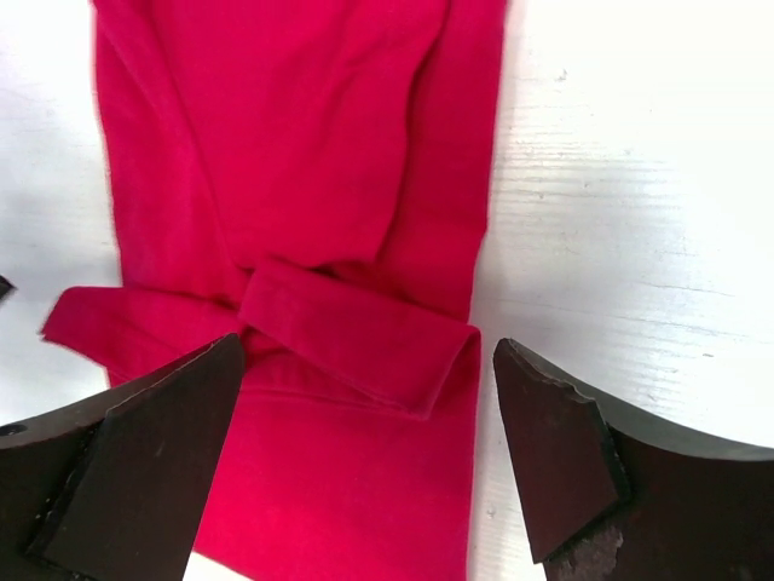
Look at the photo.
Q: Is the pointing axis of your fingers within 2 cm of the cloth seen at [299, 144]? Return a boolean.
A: False
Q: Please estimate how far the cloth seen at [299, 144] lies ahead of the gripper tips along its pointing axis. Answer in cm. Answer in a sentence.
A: The approach depth from the fingertips to the cloth seen at [299, 144] is about 10.0 cm.
